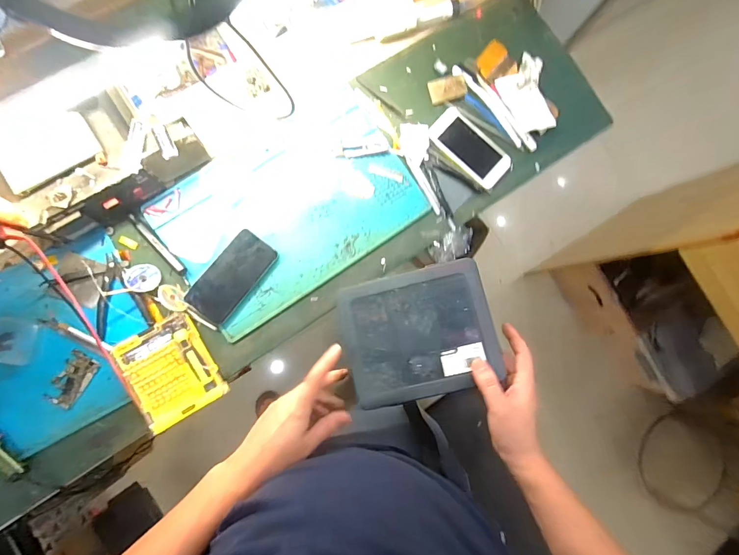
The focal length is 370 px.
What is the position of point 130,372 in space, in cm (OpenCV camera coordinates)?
(-32.9, 13.0, 50.5)

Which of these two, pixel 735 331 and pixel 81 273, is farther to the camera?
pixel 735 331

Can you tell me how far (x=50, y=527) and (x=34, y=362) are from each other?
0.875 m

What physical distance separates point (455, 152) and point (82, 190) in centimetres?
52.6

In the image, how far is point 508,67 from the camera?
0.624 m

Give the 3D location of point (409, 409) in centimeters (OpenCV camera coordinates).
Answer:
(5.9, 19.7, 54.7)

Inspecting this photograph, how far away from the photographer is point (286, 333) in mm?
562

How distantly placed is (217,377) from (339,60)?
535 millimetres

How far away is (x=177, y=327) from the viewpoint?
52.1cm

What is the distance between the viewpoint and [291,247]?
1.882ft

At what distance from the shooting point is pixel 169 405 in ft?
1.673

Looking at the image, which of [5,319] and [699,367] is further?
[699,367]

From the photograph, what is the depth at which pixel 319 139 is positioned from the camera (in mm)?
585

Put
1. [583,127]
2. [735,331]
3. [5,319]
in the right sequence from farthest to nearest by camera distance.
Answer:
1. [735,331]
2. [583,127]
3. [5,319]

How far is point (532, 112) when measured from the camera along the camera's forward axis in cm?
60.9

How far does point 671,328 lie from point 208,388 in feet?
4.273

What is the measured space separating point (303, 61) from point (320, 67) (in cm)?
2.9

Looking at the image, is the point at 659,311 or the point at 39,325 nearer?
the point at 39,325

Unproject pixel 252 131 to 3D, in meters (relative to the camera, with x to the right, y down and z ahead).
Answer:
(-0.182, -0.227, 0.571)

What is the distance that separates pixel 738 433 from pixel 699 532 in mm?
351

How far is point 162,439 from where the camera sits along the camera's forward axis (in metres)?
1.245

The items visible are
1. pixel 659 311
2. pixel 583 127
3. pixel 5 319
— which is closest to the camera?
pixel 5 319

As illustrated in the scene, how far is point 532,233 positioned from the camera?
61.79 inches
